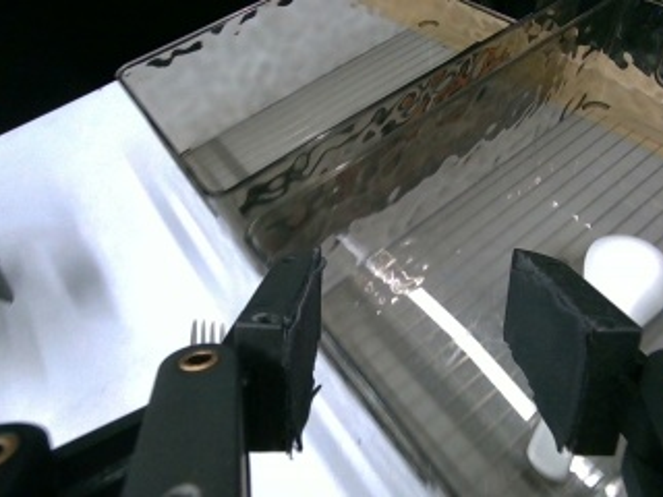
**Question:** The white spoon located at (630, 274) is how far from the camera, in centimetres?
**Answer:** Approximately 20.5 cm.

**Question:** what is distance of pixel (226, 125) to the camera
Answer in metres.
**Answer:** It's about 0.361 m away.

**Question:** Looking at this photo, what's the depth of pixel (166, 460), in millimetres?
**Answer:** 50 mm, roughly.

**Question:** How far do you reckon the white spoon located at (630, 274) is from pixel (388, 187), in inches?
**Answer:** I'd say 5.0 in.

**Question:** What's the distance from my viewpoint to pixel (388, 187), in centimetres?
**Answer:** The depth is 23.4 cm.

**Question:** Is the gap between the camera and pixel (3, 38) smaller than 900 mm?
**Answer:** yes

